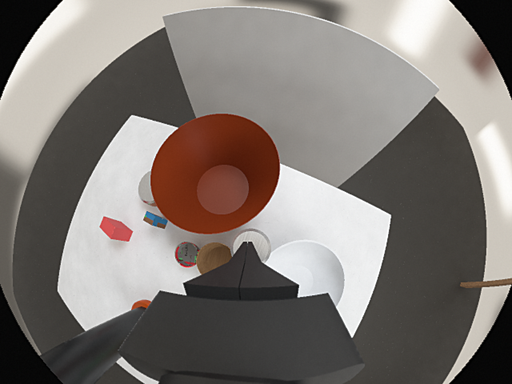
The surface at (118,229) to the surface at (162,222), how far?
0.110m
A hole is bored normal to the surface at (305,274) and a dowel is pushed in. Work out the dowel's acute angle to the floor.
90 degrees
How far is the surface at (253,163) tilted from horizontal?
64 degrees
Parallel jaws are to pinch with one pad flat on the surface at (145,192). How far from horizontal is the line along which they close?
90 degrees
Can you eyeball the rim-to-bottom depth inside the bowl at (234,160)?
0.117m
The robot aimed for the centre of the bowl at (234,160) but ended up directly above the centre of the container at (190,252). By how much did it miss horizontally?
0.160m
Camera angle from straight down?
19 degrees
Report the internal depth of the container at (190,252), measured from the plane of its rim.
0.024m
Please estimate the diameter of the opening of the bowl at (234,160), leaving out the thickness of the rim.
0.220m
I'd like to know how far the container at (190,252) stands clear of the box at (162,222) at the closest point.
0.059m
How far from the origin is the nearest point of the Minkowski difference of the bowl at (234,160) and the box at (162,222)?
0.054m
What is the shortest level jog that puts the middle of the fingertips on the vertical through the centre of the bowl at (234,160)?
0.142m
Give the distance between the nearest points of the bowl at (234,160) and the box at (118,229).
0.150m
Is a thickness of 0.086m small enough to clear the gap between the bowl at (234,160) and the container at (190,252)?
nope
